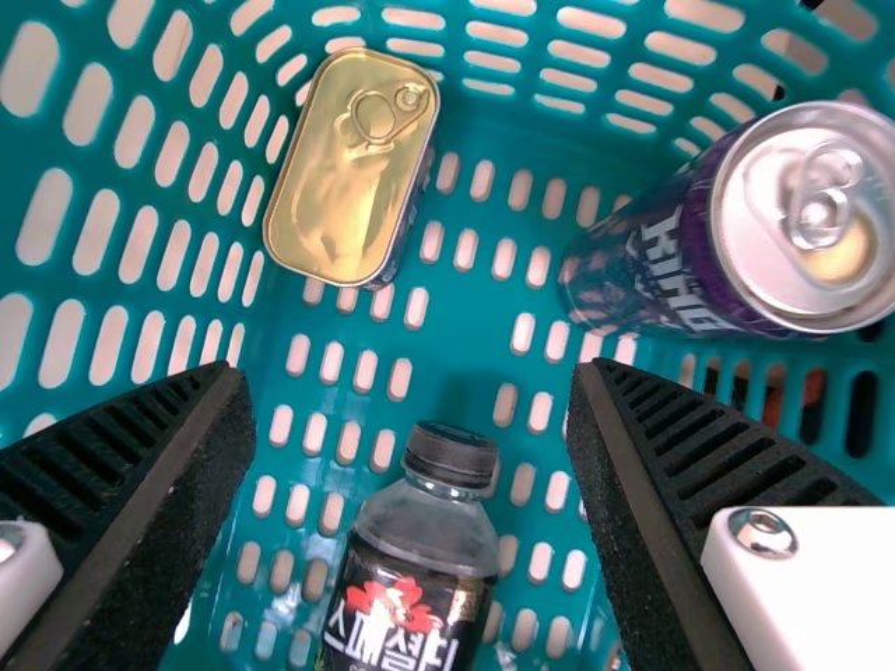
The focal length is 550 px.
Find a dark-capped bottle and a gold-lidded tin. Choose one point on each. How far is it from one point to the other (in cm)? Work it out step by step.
Dark-capped bottle: pixel (406, 594), depth ~ 20.9 cm
Gold-lidded tin: pixel (351, 168), depth ~ 23.4 cm
Offset in the image plane ~ 17.3 cm
Depth offset = 23.4 - 20.9 = 2.5 cm
Total distance = sqrt(offset in the image plane**2 + depth offset**2) = sqrt(17.3**2 + 2.5**2) = 17.5 cm
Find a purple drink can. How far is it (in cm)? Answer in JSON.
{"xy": [740, 225], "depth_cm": 13.1}
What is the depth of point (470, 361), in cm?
28.1
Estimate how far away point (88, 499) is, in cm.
7.8
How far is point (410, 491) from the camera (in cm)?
23.1
